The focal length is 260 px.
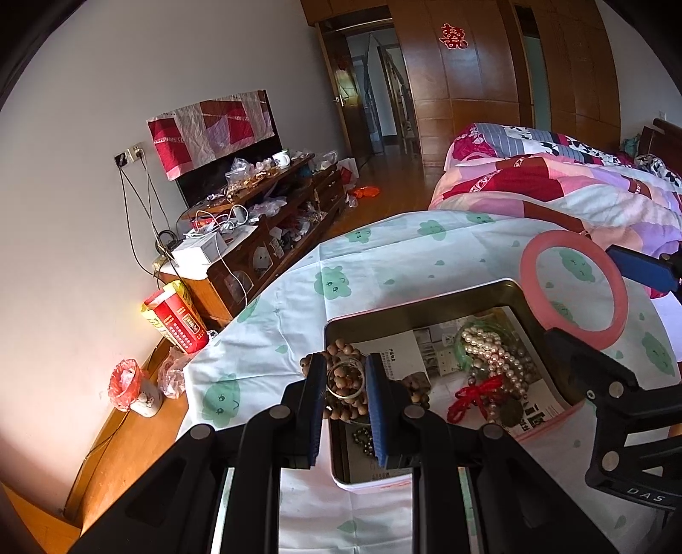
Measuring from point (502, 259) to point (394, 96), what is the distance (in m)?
4.698

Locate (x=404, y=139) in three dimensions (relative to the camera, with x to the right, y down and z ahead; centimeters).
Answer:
(101.0, -256.3, 375.8)

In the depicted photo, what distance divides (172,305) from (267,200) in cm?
78.9

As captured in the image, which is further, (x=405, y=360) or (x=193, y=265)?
(x=193, y=265)

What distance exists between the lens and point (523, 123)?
1.832 m

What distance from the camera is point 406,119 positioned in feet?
11.710

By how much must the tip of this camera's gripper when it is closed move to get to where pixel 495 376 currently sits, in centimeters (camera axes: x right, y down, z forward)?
(12.2, 3.1, 4.7)

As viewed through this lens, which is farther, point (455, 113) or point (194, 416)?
point (455, 113)

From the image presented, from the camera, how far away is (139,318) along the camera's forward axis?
1.057m

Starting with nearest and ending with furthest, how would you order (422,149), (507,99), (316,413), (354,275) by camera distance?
(316,413) < (354,275) < (507,99) < (422,149)

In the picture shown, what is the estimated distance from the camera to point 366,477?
16.5 cm

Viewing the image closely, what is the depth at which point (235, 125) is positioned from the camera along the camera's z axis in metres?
1.252

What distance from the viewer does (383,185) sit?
247.8 cm

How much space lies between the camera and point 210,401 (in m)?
0.230

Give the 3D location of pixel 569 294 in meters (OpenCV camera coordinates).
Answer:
(0.282, 0.001, 0.238)

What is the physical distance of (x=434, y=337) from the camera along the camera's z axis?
0.833 feet

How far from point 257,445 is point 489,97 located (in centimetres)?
318.5

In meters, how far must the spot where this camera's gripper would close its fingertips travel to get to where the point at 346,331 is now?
0.125

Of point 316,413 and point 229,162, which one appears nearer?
point 316,413

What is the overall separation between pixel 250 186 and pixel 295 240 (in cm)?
47.3

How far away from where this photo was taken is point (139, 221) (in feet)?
3.232

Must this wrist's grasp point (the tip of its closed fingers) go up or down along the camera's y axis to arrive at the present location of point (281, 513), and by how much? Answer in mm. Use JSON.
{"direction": "down", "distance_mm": 132}

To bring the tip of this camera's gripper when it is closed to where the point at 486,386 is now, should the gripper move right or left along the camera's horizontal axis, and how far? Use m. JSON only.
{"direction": "right", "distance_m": 0.111}

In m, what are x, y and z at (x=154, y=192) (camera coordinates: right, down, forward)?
(-0.976, -0.520, 1.019)

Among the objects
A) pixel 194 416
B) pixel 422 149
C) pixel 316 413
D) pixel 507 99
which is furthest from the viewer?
pixel 422 149

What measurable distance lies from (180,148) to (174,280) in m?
0.673

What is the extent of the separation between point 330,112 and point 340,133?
1.002 ft
